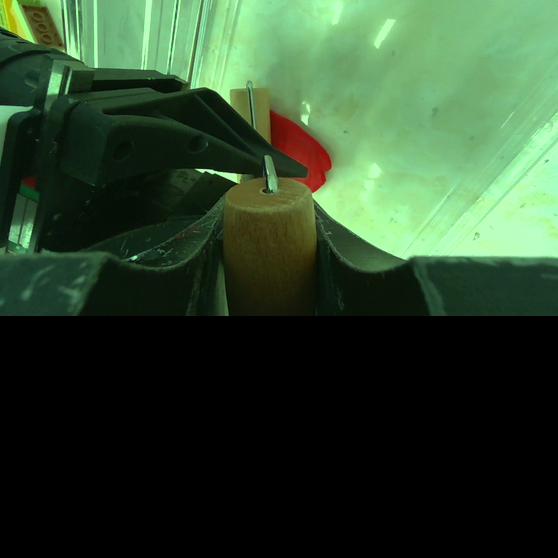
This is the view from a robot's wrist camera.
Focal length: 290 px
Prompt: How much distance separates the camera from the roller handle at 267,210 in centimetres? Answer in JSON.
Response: {"value_cm": 8.6}

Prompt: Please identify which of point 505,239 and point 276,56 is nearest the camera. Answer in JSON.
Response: {"value": "point 505,239"}

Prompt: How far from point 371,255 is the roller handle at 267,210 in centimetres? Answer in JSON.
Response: {"value_cm": 3.2}

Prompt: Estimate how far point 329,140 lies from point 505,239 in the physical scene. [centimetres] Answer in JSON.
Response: {"value_cm": 12.8}

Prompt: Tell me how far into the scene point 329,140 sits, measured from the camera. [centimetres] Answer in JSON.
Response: {"value_cm": 22.1}

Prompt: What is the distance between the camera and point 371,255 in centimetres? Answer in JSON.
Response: {"value_cm": 7.3}

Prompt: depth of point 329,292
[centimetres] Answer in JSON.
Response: {"value_cm": 7.7}

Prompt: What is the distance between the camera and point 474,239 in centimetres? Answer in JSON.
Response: {"value_cm": 18.2}

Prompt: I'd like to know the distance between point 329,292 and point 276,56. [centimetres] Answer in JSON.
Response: {"value_cm": 19.1}

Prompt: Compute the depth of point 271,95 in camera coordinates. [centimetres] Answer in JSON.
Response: {"value_cm": 24.0}

